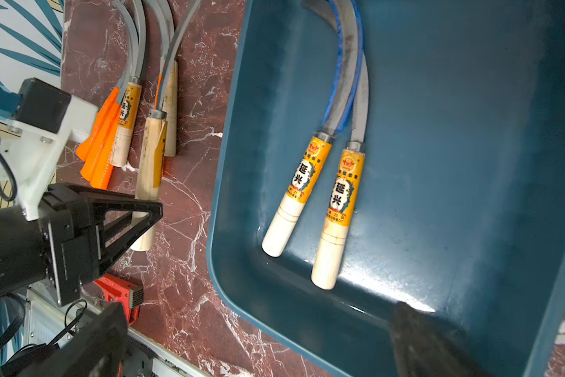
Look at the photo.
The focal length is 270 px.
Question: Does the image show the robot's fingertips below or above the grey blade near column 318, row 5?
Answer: Below

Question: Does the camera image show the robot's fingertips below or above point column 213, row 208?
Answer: Below

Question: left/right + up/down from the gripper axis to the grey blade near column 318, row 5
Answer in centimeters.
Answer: Right 6.5 centimeters, up 10.3 centimeters

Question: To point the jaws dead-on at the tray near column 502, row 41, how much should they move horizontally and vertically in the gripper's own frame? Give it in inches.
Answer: Right 7.7 inches, up 3.0 inches

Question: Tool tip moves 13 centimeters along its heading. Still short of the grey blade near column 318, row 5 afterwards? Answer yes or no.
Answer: Yes

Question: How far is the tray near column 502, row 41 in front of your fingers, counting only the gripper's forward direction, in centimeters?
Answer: Around 17.1 centimeters

